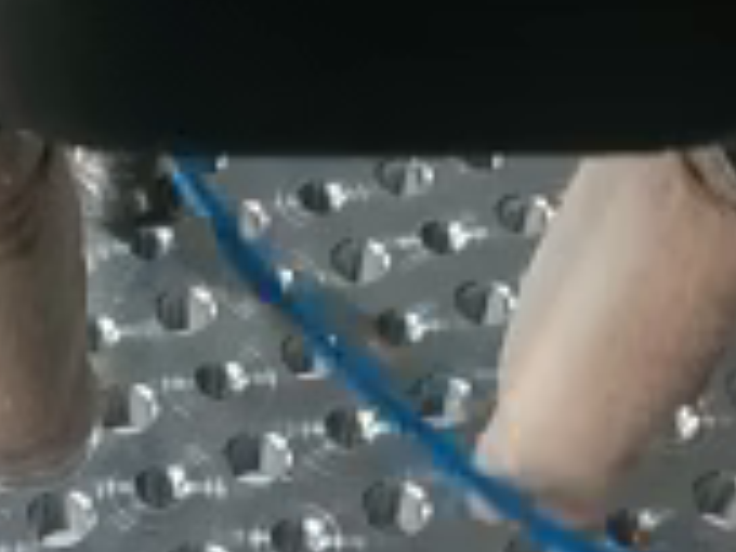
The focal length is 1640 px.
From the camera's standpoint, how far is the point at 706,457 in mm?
229

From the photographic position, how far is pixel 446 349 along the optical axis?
238 millimetres

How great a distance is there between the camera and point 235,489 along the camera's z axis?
0.22 metres

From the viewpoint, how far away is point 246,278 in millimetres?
243

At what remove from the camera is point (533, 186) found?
0.26 m

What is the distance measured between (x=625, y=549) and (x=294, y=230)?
0.229ft

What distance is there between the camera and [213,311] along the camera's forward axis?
0.782 ft

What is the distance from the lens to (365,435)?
0.23m

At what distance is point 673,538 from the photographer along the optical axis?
22.0cm

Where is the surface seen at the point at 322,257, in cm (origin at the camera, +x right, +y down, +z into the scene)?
(-0.7, -0.3, 24.8)

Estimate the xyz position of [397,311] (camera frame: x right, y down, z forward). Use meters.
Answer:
(0.004, 0.005, 0.242)

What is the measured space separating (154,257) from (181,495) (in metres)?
0.04

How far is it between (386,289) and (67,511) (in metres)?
0.06

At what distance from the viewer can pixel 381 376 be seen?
0.765 feet

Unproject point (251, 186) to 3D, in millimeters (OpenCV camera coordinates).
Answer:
(-18, -14, 256)
